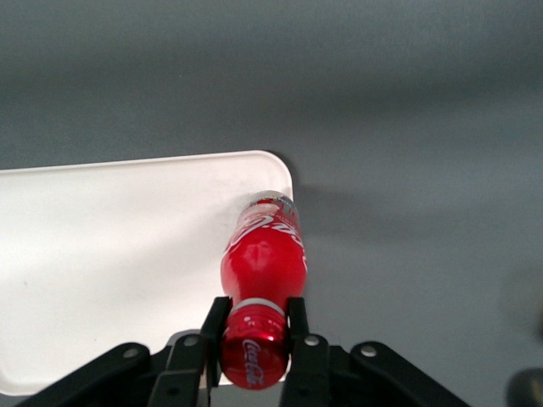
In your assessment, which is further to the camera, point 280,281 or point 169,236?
point 169,236

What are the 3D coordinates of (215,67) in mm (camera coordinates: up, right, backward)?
(130, -57, -310)

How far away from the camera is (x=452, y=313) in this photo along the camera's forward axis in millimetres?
367

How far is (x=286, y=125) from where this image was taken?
322 mm

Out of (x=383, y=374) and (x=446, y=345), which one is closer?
(x=383, y=374)

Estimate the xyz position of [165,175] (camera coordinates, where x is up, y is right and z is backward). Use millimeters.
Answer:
(28, -112, -331)

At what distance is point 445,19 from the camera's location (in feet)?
0.988

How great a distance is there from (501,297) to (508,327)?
0.041 meters

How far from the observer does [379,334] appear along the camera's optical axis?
1.223 ft

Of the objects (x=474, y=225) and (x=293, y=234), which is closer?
(x=293, y=234)

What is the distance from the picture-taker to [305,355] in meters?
0.100

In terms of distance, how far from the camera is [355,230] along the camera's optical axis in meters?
0.345

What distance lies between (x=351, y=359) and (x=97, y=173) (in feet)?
1.038

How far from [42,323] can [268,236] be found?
343 millimetres

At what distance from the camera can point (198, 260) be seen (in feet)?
1.151

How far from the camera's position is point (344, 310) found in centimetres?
36.6

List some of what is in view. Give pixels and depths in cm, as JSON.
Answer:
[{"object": "coke bottle", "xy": [264, 254], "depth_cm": 16.7}]

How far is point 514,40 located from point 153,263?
1.378ft
